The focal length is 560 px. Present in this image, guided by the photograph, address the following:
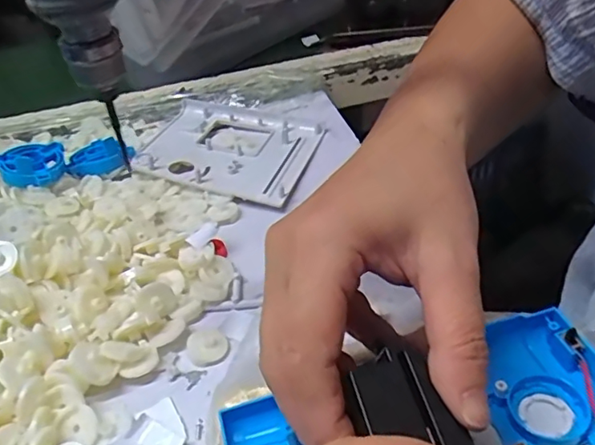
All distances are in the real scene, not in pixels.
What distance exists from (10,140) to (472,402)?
472 mm

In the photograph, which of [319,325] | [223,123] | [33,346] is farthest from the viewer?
[223,123]

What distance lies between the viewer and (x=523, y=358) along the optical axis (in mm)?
259

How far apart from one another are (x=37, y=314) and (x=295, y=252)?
0.211 meters

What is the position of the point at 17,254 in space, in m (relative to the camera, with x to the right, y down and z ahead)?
(-0.171, 0.019, 0.333)

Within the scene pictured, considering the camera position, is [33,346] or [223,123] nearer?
[33,346]

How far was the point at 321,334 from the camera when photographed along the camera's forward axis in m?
0.187

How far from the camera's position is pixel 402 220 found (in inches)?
7.96

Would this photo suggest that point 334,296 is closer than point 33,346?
Yes

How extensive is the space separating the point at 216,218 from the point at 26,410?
7.11 inches

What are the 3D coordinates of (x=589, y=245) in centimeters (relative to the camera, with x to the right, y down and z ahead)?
(21.7, 1.7, 42.5)

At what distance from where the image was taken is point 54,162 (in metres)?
0.439

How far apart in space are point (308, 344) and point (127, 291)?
19.2 centimetres

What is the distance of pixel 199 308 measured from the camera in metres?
0.339

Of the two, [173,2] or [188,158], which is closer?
[188,158]

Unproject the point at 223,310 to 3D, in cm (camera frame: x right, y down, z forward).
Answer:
(-4.6, 5.4, 34.2)

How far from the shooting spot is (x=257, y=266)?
0.378m

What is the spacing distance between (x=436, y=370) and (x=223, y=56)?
19.58 inches

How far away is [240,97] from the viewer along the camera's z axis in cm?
54.2

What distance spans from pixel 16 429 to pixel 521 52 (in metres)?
0.353

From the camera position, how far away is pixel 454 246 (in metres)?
0.205

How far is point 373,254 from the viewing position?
0.657 feet

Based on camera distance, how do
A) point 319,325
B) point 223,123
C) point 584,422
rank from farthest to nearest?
point 223,123 > point 584,422 > point 319,325
